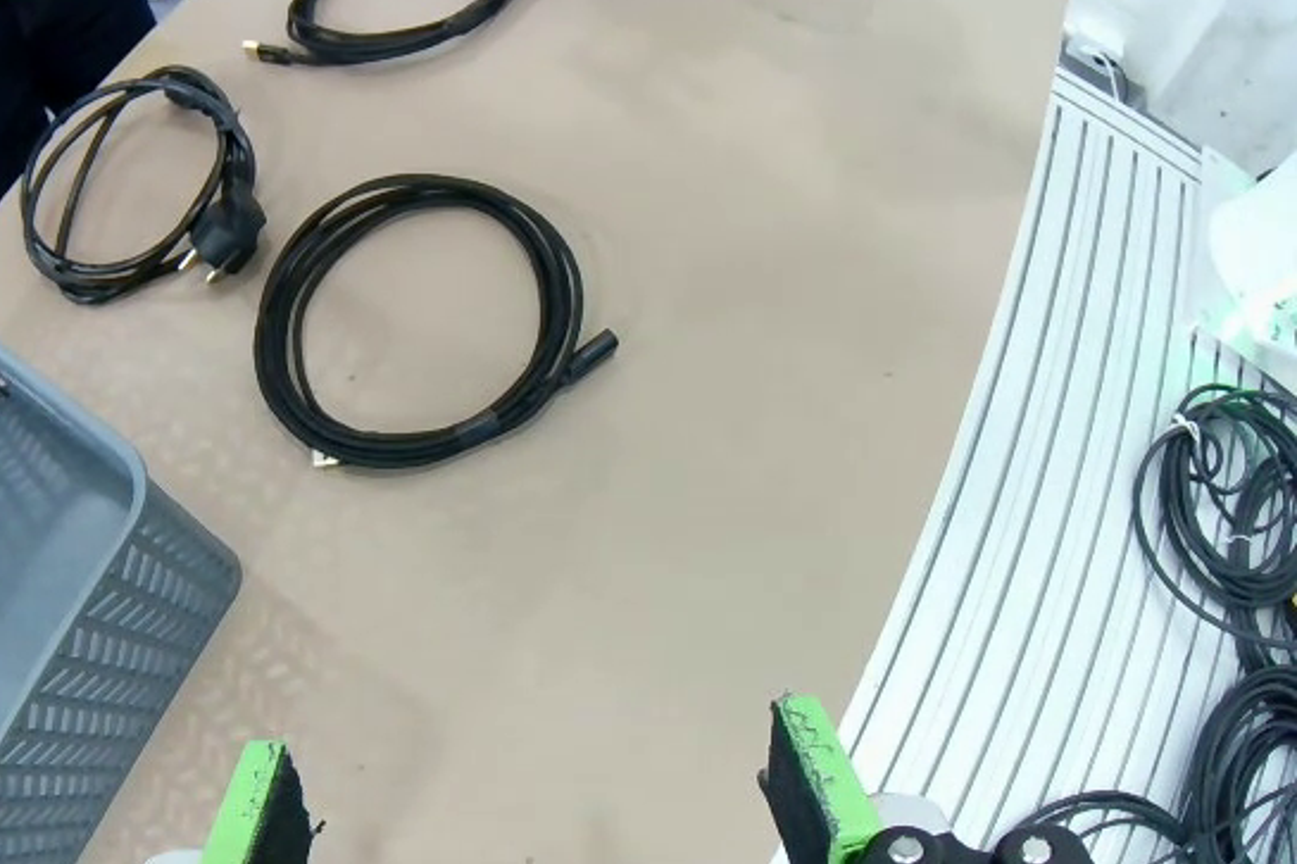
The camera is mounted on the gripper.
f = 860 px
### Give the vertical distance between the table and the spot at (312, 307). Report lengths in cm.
It's 0.0 centimeters up.

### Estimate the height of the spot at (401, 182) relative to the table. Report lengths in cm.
Its height is 1.6 centimeters.

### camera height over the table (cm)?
It's 39.5 centimeters up.

